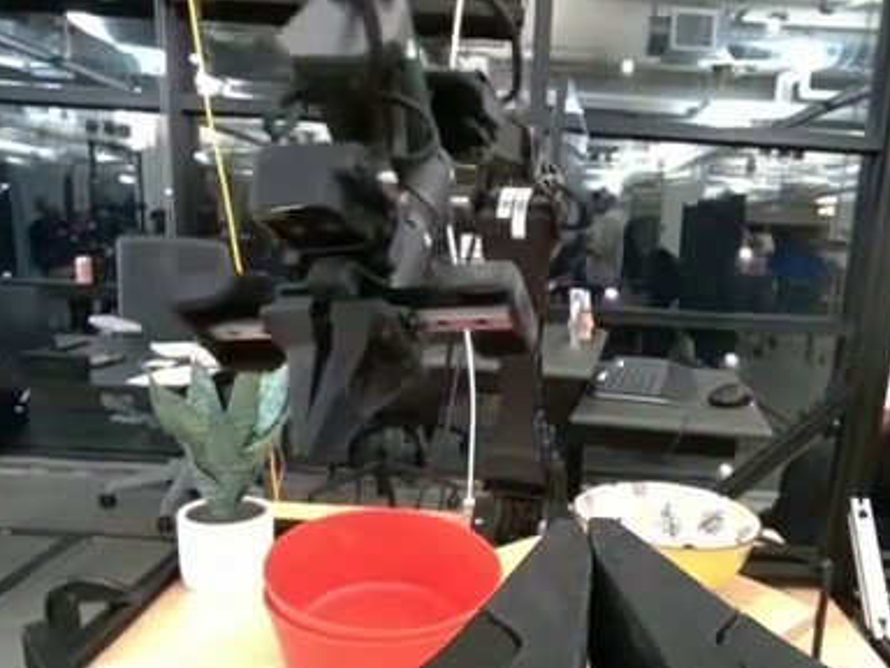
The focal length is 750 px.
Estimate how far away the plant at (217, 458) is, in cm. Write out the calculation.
True size ~ 13.8 cm
Edge pixels: (217, 390), (217, 518)
Apparent size = 518 - 390 = 128 px
Distance from the camera = focal length * true size / apparent size = 750 * 13.8 / 128 = 80.9 cm
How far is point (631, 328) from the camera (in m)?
3.523
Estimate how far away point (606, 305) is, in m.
3.605
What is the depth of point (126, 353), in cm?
263.8
